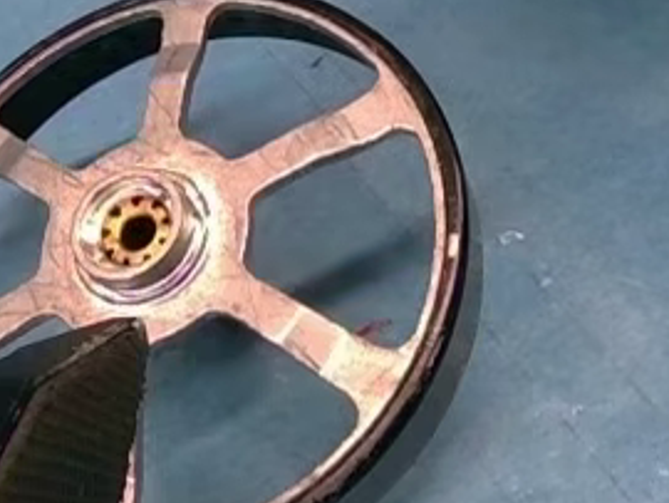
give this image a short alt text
spoked metal wheel on a blue surface
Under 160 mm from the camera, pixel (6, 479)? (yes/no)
yes
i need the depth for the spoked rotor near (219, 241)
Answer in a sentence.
Looking through the camera, the spoked rotor near (219, 241) is about 121 mm away.
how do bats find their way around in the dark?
most bats use echolocation, making high-pitched calls and listening for the echoes.
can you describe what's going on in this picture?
a metallic wheel with several spokes and a dark rim is lying on a scuffed blue-gray surface. its hub has a shiny raised ring with a brassy center and a dark hole. a dark, ridged gripper finger pokes in from the lower left, close to the hub.
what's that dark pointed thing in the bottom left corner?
a gripper finger
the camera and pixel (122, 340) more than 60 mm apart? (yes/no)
yes
